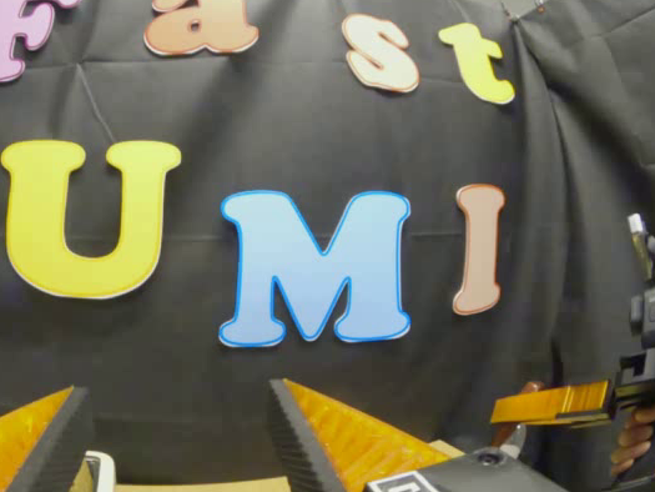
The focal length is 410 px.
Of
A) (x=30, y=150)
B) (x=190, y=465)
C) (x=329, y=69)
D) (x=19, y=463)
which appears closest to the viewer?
(x=19, y=463)

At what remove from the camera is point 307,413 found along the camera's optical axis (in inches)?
5.39

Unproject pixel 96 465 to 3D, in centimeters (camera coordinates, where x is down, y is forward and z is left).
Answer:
(41.5, 47.1, 31.9)

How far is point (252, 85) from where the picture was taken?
2.364 ft

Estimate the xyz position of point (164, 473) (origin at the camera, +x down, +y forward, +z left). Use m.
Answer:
(0.529, 0.633, 0.269)

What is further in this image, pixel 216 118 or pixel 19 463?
pixel 216 118

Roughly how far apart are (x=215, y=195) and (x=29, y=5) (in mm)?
733

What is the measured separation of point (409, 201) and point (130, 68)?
0.636 metres

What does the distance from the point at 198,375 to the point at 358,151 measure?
55.6 cm

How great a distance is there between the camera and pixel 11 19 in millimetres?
559

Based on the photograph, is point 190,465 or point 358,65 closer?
point 190,465

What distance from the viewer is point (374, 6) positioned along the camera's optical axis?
83.6cm

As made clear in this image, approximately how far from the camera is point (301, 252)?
0.707 m

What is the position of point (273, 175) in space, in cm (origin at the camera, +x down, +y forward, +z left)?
(-14.6, 71.6, 9.5)

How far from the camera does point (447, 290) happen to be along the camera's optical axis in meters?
0.780

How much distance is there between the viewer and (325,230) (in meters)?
0.732

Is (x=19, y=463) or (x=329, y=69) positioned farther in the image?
(x=329, y=69)

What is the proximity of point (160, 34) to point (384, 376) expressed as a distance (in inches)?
36.13

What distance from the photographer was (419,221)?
77.9cm

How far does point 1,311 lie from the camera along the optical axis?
51.3 centimetres

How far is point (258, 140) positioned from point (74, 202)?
14.57 inches

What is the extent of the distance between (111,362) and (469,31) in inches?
46.08

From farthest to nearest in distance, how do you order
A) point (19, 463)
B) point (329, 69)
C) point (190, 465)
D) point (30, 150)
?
1. point (329, 69)
2. point (190, 465)
3. point (30, 150)
4. point (19, 463)
